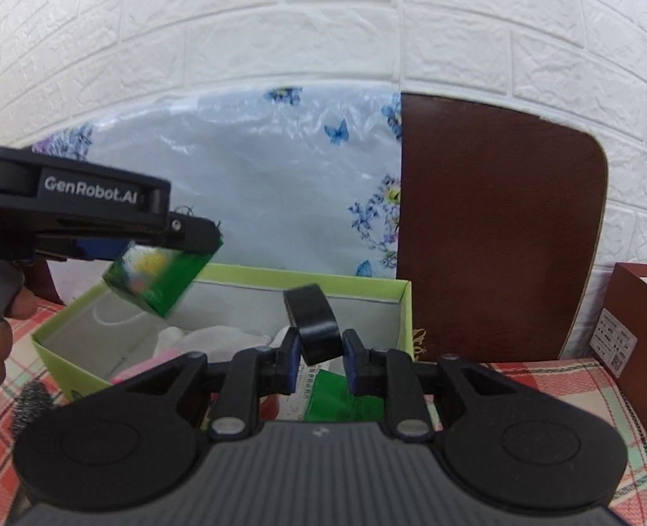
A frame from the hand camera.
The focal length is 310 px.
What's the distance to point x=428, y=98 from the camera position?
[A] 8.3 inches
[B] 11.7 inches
A

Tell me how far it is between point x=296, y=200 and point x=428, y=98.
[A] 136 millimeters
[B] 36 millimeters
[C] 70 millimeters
A

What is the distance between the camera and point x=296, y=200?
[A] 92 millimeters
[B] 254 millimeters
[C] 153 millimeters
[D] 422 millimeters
B

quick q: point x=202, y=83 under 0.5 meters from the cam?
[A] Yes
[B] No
A

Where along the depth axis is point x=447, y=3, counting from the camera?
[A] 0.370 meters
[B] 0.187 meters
B

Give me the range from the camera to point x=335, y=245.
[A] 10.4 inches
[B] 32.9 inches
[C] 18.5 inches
A

